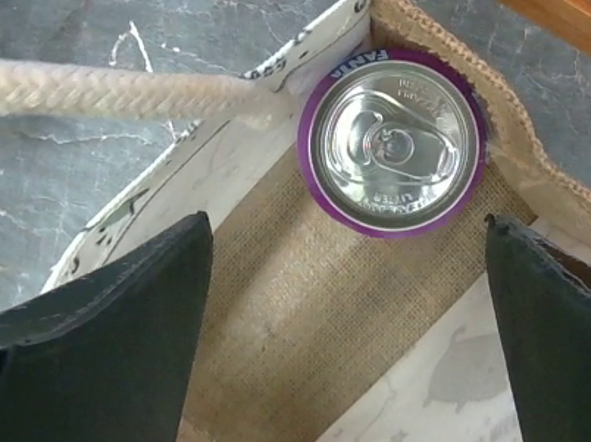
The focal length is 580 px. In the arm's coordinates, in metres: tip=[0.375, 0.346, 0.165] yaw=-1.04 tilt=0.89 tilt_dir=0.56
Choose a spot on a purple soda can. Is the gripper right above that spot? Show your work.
Purple soda can: at (391, 138)
Where the gripper would land: (350, 222)
Gap right in the picture ≈ 0.013 m
Gap up in the picture ≈ 0.026 m
Picture right, in the arm's axes = (cos(yaw), sin(yaw)) = (cos(-1.04), sin(-1.04)) = (0.506, -0.862)
Picture up, in the arm's axes = (-sin(yaw), cos(yaw)) = (0.862, 0.506)
Move = gap right × picture right + gap up × picture up = 0.013 × (0.506, -0.862) + 0.026 × (0.862, 0.506) = (0.029, 0.002) m
Goal = tip + move = (0.375, 0.346) + (0.029, 0.002) = (0.404, 0.348) m
Length of the move = √(0.029² + 0.002²) = 0.029 m
Lined up (within 0.02 m)? 0.029 ≥ 0.02, so no
